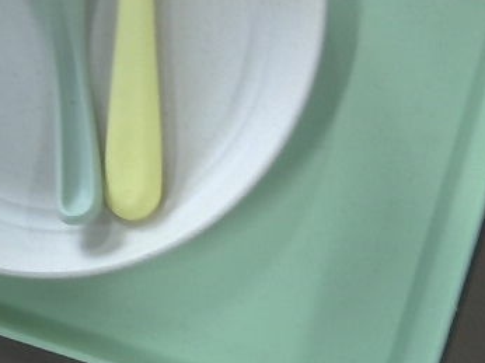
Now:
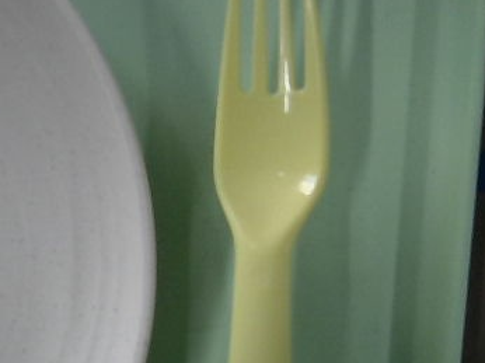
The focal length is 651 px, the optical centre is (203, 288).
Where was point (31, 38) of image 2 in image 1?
out of view
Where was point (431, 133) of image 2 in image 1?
out of view
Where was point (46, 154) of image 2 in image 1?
[253, 0]
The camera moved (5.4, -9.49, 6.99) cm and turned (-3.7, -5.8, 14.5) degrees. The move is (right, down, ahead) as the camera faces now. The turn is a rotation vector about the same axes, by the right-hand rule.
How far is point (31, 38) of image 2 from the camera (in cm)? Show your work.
Same point in image 1: out of view, so can't triangulate
Estimated depth ≈ 16.1 cm
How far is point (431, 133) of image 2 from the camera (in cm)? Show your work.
Same point in image 1: out of view, so can't triangulate
Estimated depth ≈ 15.9 cm
